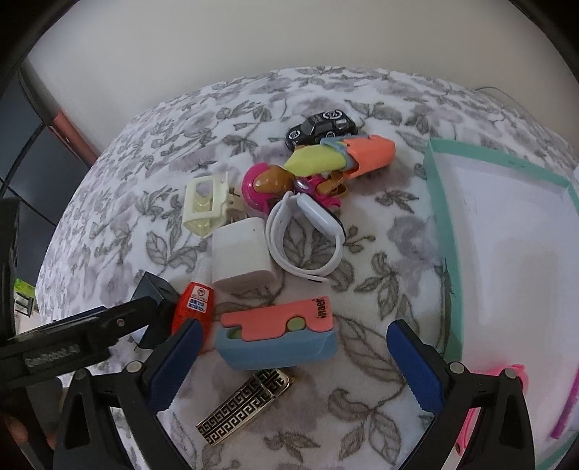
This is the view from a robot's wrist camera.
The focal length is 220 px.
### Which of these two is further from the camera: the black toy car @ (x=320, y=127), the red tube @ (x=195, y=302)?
The black toy car, by depth.

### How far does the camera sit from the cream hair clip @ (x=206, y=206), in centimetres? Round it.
Roughly 17 centimetres.

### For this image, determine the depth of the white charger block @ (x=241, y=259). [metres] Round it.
The white charger block @ (x=241, y=259) sits about 0.14 metres away.

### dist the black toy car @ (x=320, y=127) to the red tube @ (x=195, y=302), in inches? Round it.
Approximately 7 inches.

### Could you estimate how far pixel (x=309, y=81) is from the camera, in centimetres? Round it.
It's roughly 28 centimetres from the lens.

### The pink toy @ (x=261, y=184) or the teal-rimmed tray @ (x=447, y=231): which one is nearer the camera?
The nearer one is the teal-rimmed tray.

